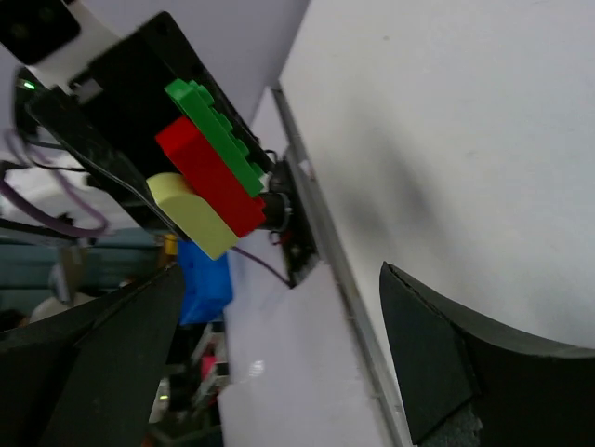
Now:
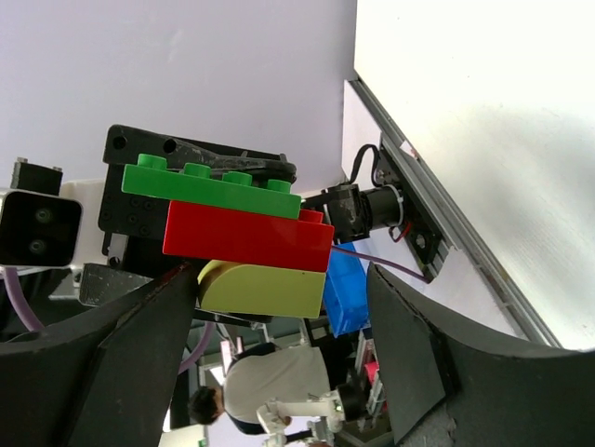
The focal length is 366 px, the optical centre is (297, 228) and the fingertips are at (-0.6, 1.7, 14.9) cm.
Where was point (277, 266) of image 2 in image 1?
[219, 215]
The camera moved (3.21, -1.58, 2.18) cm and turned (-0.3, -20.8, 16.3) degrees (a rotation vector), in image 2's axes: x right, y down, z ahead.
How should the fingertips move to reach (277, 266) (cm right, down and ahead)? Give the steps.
Match in image 1: (219, 215)
Lens distortion: small
Without the rotation = (219, 215) rotated by (0.3, 20.8, -16.3) degrees = (351, 217)
Parallax in x = 351 - 277 = 74 px
Pixels from centre = 351 - 297 = 54 px
Depth = (focal length · move right - pixels from centre · move ahead) / parallax = (366 · 3.21 - 54 · 2.18) / 74 = (1174.86 - 117.72) / 74 = 1057.14 / 74 = 14.3 cm
Right of the camera = (x - centre x) · depth / focal length = (277 - 297) · 14.3 / 366 = -0.8 cm
Down from the camera = (y - centre y) · depth / focal length = (266 - 228) · 14.3 / 366 = 1.5 cm
Offset = (right, down, depth) - fingertips = (-0.8, 1.5, 14.3) - (-0.6, 1.7, 14.9) = (-0.2, -0.2, -0.6) cm
Between the fingers? yes
